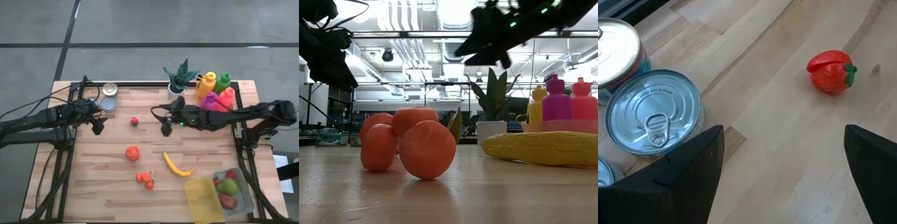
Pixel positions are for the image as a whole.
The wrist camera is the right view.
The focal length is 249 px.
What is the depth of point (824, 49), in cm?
31.2
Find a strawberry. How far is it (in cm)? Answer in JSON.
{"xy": [831, 73], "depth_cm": 25.3}
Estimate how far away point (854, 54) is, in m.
0.31
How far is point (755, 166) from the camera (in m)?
0.24
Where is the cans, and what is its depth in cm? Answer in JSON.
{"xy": [654, 112], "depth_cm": 22.6}
